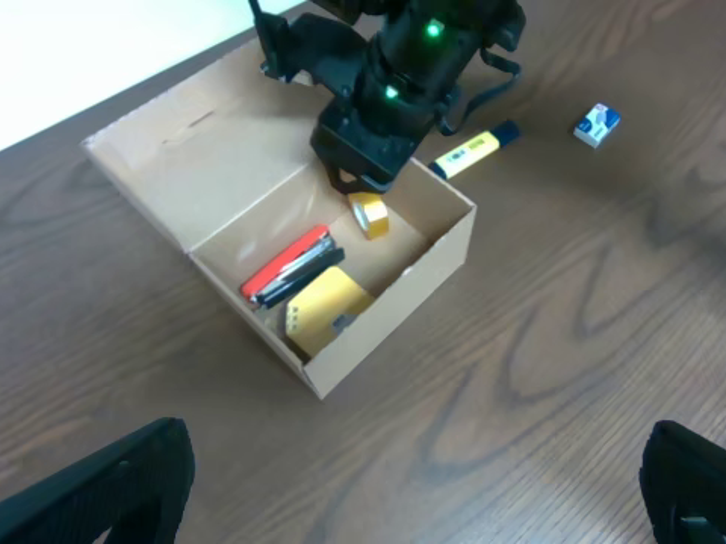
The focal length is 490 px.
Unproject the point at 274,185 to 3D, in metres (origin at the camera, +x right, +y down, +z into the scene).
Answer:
(-0.074, -0.074, 0.430)

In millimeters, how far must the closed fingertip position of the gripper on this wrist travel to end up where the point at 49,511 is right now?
57

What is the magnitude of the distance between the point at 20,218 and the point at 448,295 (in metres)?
0.455

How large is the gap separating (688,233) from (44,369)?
2.100ft

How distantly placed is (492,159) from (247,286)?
29.8cm

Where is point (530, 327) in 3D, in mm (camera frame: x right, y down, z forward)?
(158, 52, 450)

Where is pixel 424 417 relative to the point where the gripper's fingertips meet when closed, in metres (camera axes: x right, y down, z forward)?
(0.044, 0.092, 0.325)

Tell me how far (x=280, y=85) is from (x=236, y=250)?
17.1cm

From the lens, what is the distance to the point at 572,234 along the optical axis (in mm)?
491

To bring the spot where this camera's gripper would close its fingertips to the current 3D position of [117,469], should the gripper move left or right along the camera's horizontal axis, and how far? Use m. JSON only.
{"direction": "left", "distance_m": 0.046}

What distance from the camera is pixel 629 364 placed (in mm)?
425

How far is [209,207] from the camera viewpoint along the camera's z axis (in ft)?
1.398

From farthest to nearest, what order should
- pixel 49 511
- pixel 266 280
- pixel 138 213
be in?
1. pixel 138 213
2. pixel 266 280
3. pixel 49 511

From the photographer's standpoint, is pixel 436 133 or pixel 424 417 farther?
pixel 436 133

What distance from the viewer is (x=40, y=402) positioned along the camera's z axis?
455mm

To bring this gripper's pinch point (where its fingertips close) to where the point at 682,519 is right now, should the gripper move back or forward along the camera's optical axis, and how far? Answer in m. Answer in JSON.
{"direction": "back", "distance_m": 0.018}

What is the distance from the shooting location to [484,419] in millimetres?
415

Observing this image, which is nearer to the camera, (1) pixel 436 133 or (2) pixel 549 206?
(2) pixel 549 206

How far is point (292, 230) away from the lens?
1.599 feet

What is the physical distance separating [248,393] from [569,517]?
28.6 centimetres

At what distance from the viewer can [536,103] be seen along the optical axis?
22.74 inches

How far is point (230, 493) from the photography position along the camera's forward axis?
407 mm

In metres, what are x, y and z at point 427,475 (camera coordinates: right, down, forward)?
(0.053, 0.167, 0.399)

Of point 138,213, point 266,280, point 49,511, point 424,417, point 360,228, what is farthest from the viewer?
point 138,213

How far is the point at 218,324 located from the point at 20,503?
421 millimetres

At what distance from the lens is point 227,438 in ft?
1.400

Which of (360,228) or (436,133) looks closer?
(360,228)
